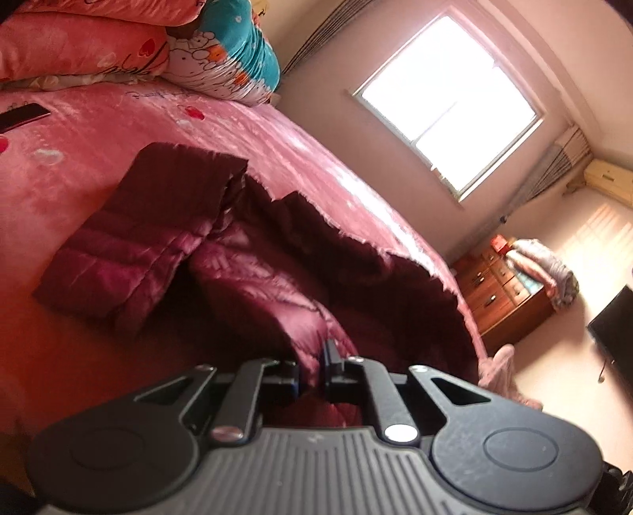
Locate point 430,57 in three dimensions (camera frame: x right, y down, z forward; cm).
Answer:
(103.7, -196.7, 195.3)

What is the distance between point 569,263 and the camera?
1.695 metres

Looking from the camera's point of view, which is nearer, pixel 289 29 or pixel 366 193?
pixel 366 193

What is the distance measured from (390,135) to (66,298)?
8.613ft

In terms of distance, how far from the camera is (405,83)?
2.132 meters

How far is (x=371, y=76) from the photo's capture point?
2095mm

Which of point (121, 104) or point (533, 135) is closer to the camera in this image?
point (121, 104)

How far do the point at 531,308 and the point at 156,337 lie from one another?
2.135 m

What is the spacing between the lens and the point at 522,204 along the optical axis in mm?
2220

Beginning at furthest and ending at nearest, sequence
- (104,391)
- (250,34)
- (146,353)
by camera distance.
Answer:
(250,34) > (146,353) > (104,391)

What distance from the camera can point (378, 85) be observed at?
7.154ft

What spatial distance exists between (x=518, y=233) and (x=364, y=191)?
6.364 feet

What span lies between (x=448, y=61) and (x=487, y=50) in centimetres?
43.8

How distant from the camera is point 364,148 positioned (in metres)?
2.403

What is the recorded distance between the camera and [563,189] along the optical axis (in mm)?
2033

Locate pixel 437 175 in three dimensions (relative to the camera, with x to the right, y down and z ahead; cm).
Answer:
(111.3, -93.0, 240.5)

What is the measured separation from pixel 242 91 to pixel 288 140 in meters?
0.280

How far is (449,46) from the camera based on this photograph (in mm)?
1853

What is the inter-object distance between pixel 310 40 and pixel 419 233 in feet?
6.608

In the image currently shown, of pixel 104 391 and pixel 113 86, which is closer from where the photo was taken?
pixel 104 391

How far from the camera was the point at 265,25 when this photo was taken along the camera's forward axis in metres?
1.593

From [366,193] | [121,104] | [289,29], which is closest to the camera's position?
[121,104]

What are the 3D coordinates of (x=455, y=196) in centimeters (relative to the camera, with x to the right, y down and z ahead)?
(129.1, -75.2, 243.1)
